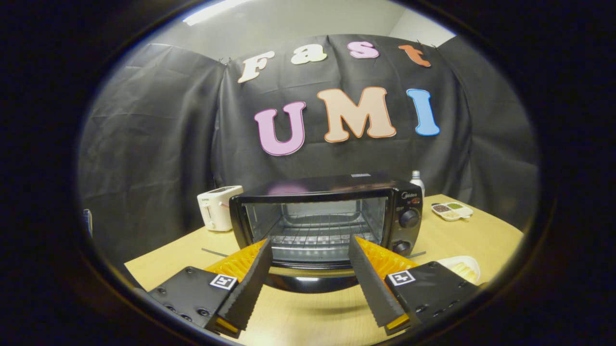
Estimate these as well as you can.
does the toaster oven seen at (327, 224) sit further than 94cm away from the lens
No
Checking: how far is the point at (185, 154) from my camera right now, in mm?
647mm
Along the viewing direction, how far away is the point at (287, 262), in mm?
291mm
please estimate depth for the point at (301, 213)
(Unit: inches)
18.7in
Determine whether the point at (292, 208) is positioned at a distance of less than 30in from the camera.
Yes
